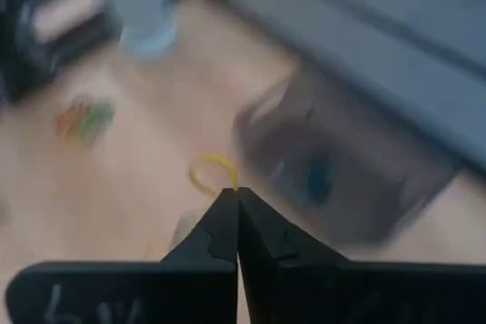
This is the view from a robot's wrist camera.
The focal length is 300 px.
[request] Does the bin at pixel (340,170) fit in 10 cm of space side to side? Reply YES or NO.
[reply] NO
